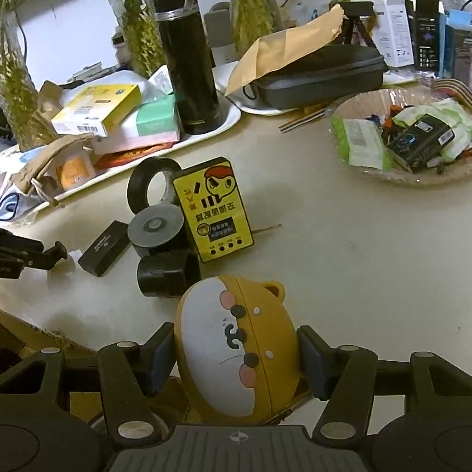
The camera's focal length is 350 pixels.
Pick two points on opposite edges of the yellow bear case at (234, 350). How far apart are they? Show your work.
True size ≈ 4.3 cm
Edge pixels: (177, 356), (298, 345)
Size in the image = √((298 - 177)² + (356 - 345)²) = 121 px
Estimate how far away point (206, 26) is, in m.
0.767
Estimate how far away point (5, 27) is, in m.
0.388
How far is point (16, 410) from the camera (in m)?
0.053
